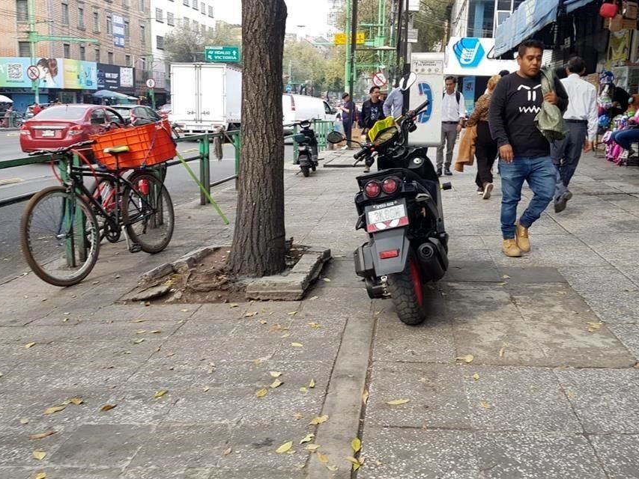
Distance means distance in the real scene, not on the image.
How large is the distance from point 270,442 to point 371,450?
1.57ft

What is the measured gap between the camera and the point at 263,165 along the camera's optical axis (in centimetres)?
552

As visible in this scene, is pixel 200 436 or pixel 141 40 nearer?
pixel 200 436

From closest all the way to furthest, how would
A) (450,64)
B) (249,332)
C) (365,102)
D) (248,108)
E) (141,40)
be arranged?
(249,332)
(248,108)
(365,102)
(450,64)
(141,40)

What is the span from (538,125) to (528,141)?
220 millimetres

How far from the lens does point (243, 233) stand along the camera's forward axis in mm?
5564

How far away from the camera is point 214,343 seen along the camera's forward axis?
4370mm

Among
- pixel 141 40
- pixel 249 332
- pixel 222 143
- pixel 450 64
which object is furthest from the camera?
pixel 141 40

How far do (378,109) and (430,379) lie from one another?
454 inches

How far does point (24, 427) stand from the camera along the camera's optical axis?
3.40 metres

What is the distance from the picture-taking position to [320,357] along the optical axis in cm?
406

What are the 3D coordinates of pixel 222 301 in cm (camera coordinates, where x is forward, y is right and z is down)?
(525, -77, 50)

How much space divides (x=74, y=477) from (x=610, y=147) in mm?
13189

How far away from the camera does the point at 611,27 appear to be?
467 inches

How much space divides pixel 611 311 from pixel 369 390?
210cm

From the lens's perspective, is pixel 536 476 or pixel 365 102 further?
pixel 365 102

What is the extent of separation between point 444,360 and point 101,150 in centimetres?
396

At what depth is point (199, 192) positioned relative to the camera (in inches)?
492

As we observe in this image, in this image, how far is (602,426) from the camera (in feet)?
10.2

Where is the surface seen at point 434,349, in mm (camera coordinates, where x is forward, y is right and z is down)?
(4061, 706, 680)

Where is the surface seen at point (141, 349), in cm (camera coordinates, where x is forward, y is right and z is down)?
(435, -116, 72)

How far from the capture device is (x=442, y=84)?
1516 centimetres
